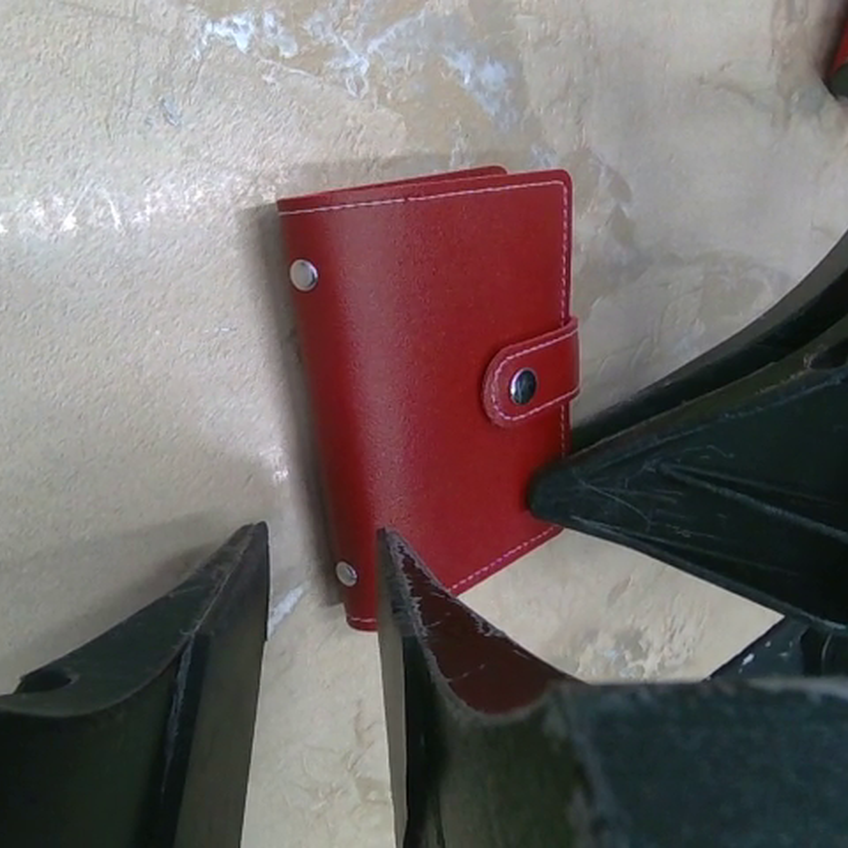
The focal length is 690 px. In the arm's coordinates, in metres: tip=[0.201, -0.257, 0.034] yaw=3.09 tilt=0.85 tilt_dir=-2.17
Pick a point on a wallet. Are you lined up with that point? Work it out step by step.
Wallet: pixel (430, 281)
Where the gripper would land, going straight down: (274, 517)
Gap right in the image ~ 0.029 m
Gap up in the image ~ 0.057 m
Image right, in the arm's axes = (cos(yaw), sin(yaw)) = (cos(3.09), sin(3.09)) = (-0.999, 0.052)
Image up, in the arm's axes = (-sin(yaw), cos(yaw)) = (-0.052, -0.999)
Move = gap right * image right + gap up * image up = 0.029 * (-0.999, 0.052) + 0.057 * (-0.052, -0.999) = (-0.032, -0.055) m
New position = tip + move = (0.201, -0.257) + (-0.032, -0.055) = (0.169, -0.312) m
Distance to move = sqrt((-0.032)**2 + (-0.055)**2) = 0.064 m
Lined up (within 0.02 m)? 0.064 >= 0.02, so no
